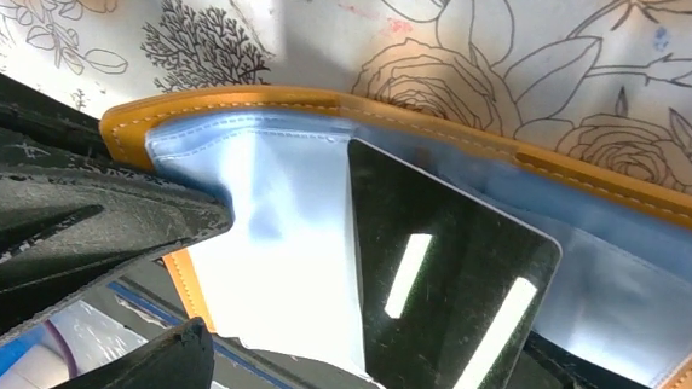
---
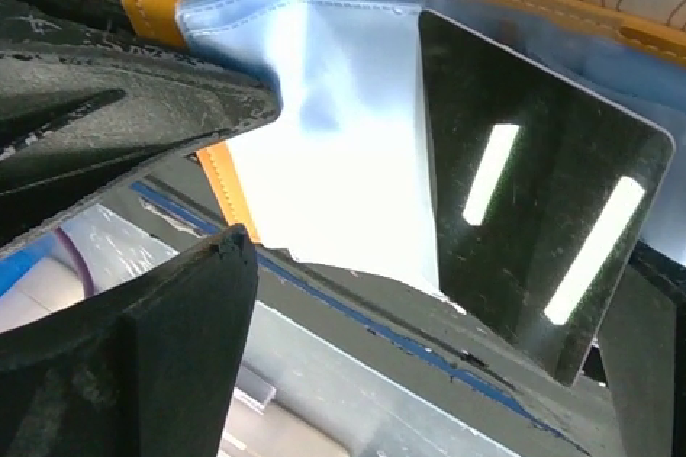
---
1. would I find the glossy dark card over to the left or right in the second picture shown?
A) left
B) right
B
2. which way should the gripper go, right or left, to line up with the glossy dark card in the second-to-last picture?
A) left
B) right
B
